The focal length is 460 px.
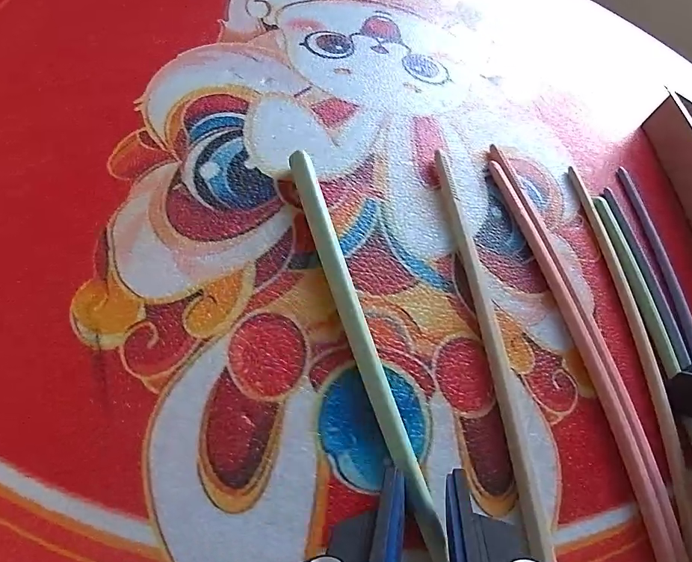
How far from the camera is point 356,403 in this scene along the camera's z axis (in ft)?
0.441

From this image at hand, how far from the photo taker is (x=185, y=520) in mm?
108

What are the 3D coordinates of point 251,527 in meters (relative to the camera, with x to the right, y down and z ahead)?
(-0.028, 0.065, 0.110)

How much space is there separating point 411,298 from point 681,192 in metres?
0.225

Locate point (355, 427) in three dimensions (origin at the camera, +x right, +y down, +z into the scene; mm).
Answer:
(2, 43, 131)

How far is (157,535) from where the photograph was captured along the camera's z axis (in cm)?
10.4

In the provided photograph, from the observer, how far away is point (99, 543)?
98mm

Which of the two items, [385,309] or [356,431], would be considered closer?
[356,431]

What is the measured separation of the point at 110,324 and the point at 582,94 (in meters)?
0.310

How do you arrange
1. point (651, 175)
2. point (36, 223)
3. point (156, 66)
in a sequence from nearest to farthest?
1. point (36, 223)
2. point (156, 66)
3. point (651, 175)

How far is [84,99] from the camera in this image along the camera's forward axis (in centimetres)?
17.5

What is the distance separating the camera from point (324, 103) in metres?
0.199

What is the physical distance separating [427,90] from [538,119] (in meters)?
0.069

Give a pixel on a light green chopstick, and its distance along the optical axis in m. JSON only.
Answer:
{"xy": [342, 300], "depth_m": 0.148}

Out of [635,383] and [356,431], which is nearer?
[356,431]

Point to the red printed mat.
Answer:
[13, 181]

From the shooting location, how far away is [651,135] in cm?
27.2

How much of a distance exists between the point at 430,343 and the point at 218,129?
4.72 inches

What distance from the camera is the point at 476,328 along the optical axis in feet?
0.516
